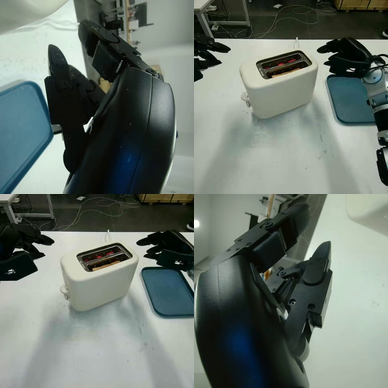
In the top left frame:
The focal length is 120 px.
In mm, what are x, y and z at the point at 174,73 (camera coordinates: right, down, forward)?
(2007, -603, 3271)

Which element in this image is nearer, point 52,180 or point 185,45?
point 52,180

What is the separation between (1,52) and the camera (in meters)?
0.200

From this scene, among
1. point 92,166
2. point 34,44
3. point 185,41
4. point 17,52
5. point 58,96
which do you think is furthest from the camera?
point 185,41

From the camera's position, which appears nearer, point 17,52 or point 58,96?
point 58,96

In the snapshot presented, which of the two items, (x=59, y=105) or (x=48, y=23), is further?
(x=48, y=23)

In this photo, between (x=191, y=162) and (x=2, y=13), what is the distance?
4.298m

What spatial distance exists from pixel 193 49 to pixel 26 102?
3903mm

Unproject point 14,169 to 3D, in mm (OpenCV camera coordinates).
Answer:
(-159, 140, 225)

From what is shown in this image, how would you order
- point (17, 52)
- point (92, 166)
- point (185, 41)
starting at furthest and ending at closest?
point (185, 41)
point (17, 52)
point (92, 166)

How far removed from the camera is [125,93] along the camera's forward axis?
0.066m

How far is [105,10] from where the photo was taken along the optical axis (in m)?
3.215

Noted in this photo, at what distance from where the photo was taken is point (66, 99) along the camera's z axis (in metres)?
0.077

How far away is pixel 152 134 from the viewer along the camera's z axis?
0.059 metres

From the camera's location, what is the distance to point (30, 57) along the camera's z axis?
0.262 meters

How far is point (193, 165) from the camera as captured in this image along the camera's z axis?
3.144 meters

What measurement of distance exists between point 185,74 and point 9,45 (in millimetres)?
3879

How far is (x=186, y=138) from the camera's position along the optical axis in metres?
3.537

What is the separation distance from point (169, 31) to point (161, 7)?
606 mm

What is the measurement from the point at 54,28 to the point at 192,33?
3911 millimetres

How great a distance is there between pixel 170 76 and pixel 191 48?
2.647ft

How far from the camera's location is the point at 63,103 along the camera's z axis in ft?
0.250

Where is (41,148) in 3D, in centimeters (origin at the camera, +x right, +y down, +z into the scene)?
(-13.5, 12.5, 28.5)
